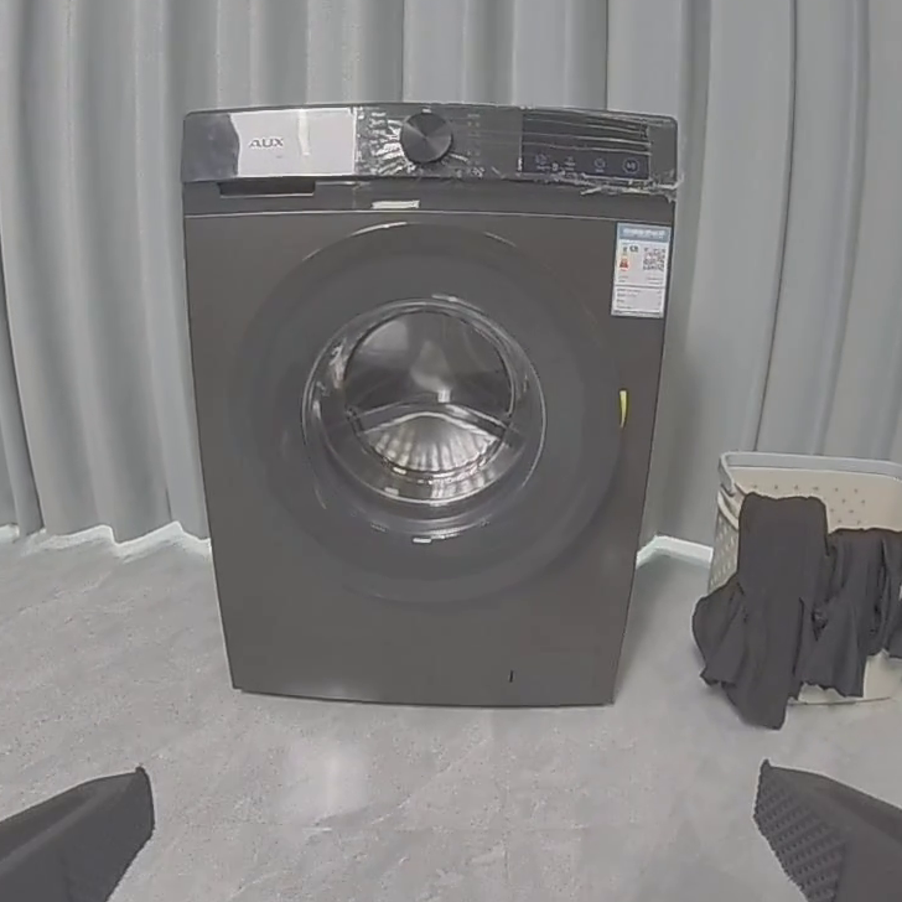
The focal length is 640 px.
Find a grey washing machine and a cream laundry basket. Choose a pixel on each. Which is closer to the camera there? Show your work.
Grey washing machine: at (420, 295), depth ~ 75.3 cm
Cream laundry basket: at (866, 493), depth ~ 104.9 cm
Comparison: 75.3 < 104.9
Answer: grey washing machine
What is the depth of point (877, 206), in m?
1.231
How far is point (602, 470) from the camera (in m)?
0.771
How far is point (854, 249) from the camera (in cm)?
125.4
